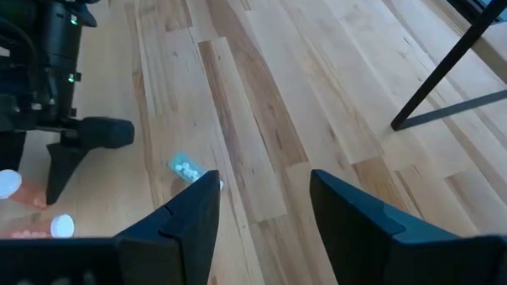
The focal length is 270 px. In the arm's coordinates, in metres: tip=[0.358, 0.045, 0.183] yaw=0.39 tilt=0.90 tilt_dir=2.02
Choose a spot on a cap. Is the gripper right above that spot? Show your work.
Cap: pixel (6, 181)
Going straight down, the gripper lands at: (268, 249)
Offset right in the image ≈ -0.247 m
Offset up in the image ≈ 0.051 m
Image right, in the arm's axes = (cos(yaw), sin(yaw)) = (cos(0.39), sin(0.39)) = (0.925, 0.380)
Image up, in the arm's axes = (-sin(yaw), cos(yaw)) = (-0.380, 0.925)
Move = offset right × image right + offset up × image up = -0.247 × (0.925, 0.380) + 0.051 × (-0.380, 0.925) = (-0.248, -0.047) m
Goal = tip + move = (0.358, 0.045) + (-0.248, -0.047) = (0.110, -0.002) m
Distance to move = √((-0.248)² + (-0.047)²) = 0.252 m
Lined up (within 0.02 m)? 0.252 ≥ 0.02, so no
